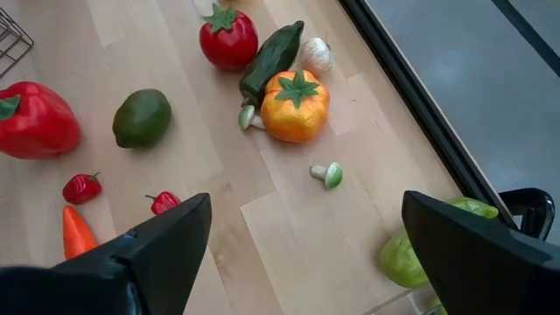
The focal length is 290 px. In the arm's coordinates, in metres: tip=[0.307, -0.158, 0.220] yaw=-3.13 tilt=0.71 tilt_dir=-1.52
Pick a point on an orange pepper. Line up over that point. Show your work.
Orange pepper: pixel (294, 108)
Where the gripper would land: (295, 241)
Gap right in the picture ≈ 0.000 m
Gap up in the picture ≈ 0.129 m
Picture right, in the arm's axes = (cos(yaw), sin(yaw)) = (cos(-3.13), sin(-3.13)) = (-1.000, -0.012)
Picture up, in the arm's axes = (-sin(yaw), cos(yaw)) = (0.012, -1.000)
Move = gap right · picture right + gap up · picture up = 0.000 · (-1.000, -0.012) + 0.129 · (0.012, -1.000) = (0.002, -0.129) m
Goal = tip + move = (0.307, -0.158) + (0.002, -0.129) = (0.309, -0.287) m
Length of the move = √(0.002² + (-0.129)²) = 0.129 m
Lined up already (within 0.02 m)? 0.129 ≥ 0.02, so no
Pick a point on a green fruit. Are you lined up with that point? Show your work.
Green fruit: pixel (143, 116)
Where the gripper would land: (295, 241)
Gap right in the picture ≈ -0.169 m
Gap up in the picture ≈ 0.132 m
Picture right, in the arm's axes = (cos(yaw), sin(yaw)) = (cos(-3.13), sin(-3.13)) = (-1.000, -0.012)
Picture up, in the arm's axes = (-sin(yaw), cos(yaw)) = (0.012, -1.000)
Move = gap right · picture right + gap up · picture up = -0.169 · (-1.000, -0.012) + 0.132 · (0.012, -1.000) = (0.171, -0.130) m
Goal = tip + move = (0.307, -0.158) + (0.171, -0.130) = (0.478, -0.288) m
Length of the move = √(0.171² + (-0.130)²) = 0.215 m
Lined up (within 0.02 m)? 0.215 ≥ 0.02, so no
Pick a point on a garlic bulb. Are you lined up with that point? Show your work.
Garlic bulb: pixel (316, 56)
Where the gripper would land: (295, 241)
Gap right in the picture ≈ 0.028 m
Gap up in the picture ≈ 0.212 m
Picture right, in the arm's axes = (cos(yaw), sin(yaw)) = (cos(-3.13), sin(-3.13)) = (-1.000, -0.012)
Picture up, in the arm's axes = (-sin(yaw), cos(yaw)) = (0.012, -1.000)
Move = gap right · picture right + gap up · picture up = 0.028 · (-1.000, -0.012) + 0.212 · (0.012, -1.000) = (-0.025, -0.212) m
Goal = tip + move = (0.307, -0.158) + (-0.025, -0.212) = (0.282, -0.370) m
Length of the move = √((-0.025)² + (-0.212)²) = 0.213 m
Lined up (within 0.02 m)? 0.213 ≥ 0.02, so no
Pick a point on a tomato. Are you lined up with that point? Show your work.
Tomato: pixel (228, 38)
Where the gripper would land: (295, 241)
Gap right in the picture ≈ -0.074 m
Gap up in the picture ≈ 0.223 m
Picture right, in the arm's axes = (cos(yaw), sin(yaw)) = (cos(-3.13), sin(-3.13)) = (-1.000, -0.012)
Picture up, in the arm's axes = (-sin(yaw), cos(yaw)) = (0.012, -1.000)
Move = gap right · picture right + gap up · picture up = -0.074 · (-1.000, -0.012) + 0.223 · (0.012, -1.000) = (0.077, -0.222) m
Goal = tip + move = (0.307, -0.158) + (0.077, -0.222) = (0.384, -0.380) m
Length of the move = √(0.077² + (-0.222)²) = 0.235 m
Lined up (within 0.02 m)? 0.235 ≥ 0.02, so no
